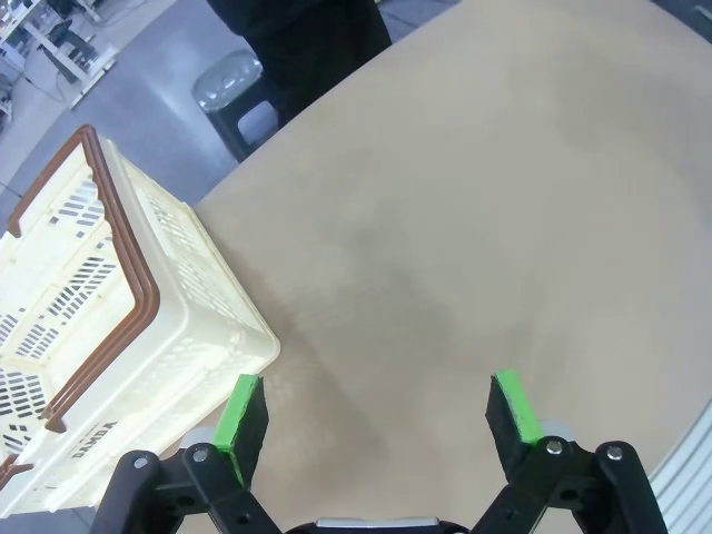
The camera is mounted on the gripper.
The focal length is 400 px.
- Let me know the depth of point (577, 325).
[A] 232mm [B] 350mm
- B
- Camera-to-point (87, 438) range?
[A] 155mm [B] 281mm
- B
- So which is further, point (132, 371) or point (503, 439)?
[A] point (503, 439) [B] point (132, 371)
- B
- What distance is point (213, 480) from the camera at?
[A] 84mm [B] 48mm
- A
- Depth of point (666, 422) from the viewer?
[A] 622mm [B] 295mm [C] 140mm
- B
